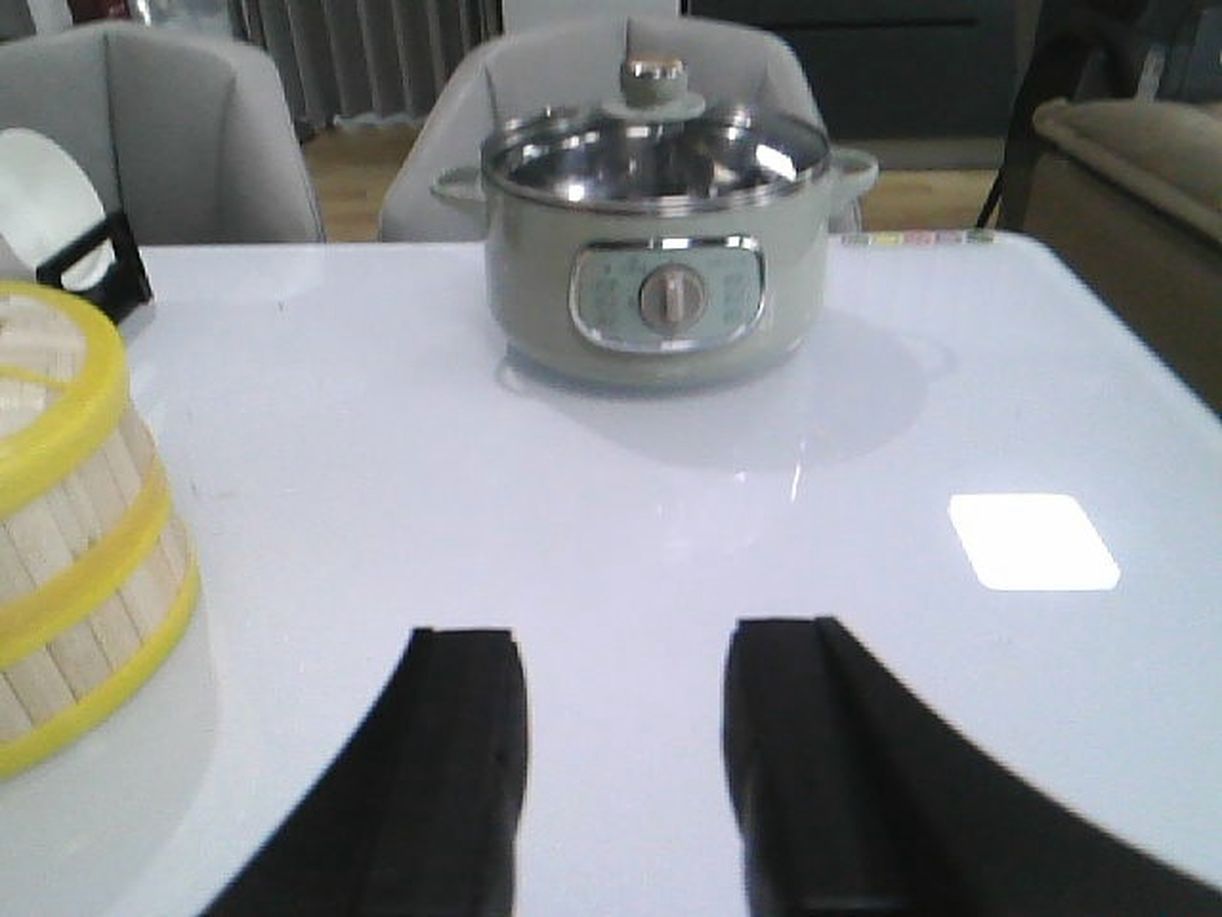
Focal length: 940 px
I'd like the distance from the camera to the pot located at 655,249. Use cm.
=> About 54.9 centimeters from the camera.
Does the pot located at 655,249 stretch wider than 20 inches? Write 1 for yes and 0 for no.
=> 0
